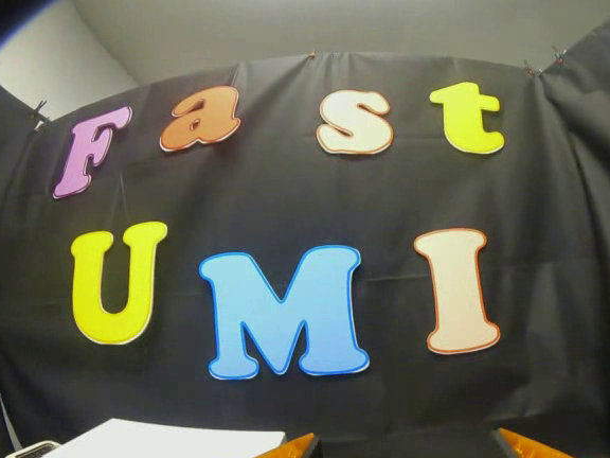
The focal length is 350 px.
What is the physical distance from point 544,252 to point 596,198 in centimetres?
20.9

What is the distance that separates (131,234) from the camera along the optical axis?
74.5 cm

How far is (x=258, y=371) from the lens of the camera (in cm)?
62.7

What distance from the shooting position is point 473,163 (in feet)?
2.459

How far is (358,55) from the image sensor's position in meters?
0.926

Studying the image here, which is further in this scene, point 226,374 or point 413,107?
point 413,107

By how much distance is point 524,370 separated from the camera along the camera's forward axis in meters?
0.552

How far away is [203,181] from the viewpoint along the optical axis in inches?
30.84

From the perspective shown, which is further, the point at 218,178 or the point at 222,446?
the point at 218,178

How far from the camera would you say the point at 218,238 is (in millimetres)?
733

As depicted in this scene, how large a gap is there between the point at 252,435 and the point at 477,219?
0.692 metres

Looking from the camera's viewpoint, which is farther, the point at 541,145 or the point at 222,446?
the point at 541,145

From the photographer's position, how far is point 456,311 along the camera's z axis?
62.5cm

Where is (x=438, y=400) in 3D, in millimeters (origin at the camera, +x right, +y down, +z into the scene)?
(259, 391, 559)

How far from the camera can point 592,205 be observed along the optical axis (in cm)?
58.7

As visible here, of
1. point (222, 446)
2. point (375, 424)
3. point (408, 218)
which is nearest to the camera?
point (222, 446)

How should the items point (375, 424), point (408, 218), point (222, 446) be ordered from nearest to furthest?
1. point (222, 446)
2. point (375, 424)
3. point (408, 218)

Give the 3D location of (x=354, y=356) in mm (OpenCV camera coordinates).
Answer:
(90, 285, 618)

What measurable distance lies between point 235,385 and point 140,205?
0.529 meters

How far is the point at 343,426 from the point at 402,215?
524mm

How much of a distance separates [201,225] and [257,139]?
268 millimetres

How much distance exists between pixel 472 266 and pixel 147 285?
72.6 cm

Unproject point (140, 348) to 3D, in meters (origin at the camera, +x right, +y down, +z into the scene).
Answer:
(-0.397, 0.272, 0.664)
